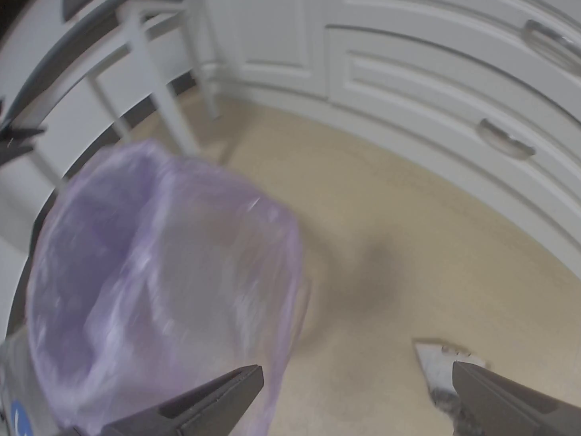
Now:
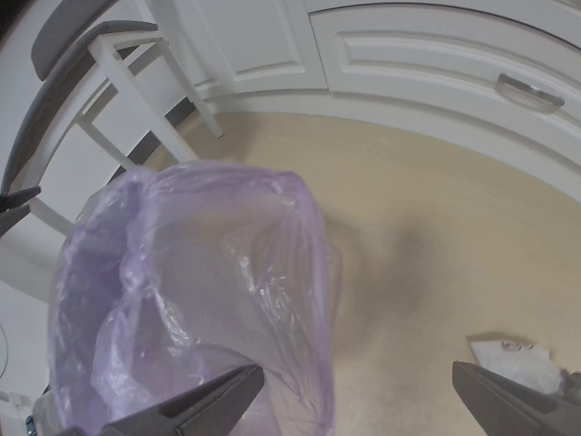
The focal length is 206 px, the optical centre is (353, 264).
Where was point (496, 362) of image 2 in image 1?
[435, 363]
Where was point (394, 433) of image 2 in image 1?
[340, 417]
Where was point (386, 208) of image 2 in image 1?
[359, 217]
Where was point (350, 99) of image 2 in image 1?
[347, 111]
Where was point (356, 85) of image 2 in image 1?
[355, 100]
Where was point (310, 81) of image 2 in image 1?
[313, 87]
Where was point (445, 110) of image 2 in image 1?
[428, 139]
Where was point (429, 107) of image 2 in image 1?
[415, 134]
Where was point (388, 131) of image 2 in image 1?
[375, 148]
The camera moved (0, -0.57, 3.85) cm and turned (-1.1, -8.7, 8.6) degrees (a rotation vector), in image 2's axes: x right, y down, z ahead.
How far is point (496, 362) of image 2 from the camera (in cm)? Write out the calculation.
Match in image 1: (435, 363)
Lens distortion: too large to triangulate
Depth ≈ 19.8 cm
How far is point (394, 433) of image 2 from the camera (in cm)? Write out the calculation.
Match in image 1: (340, 417)
Lens distortion: too large to triangulate
Depth ≈ 21.6 cm
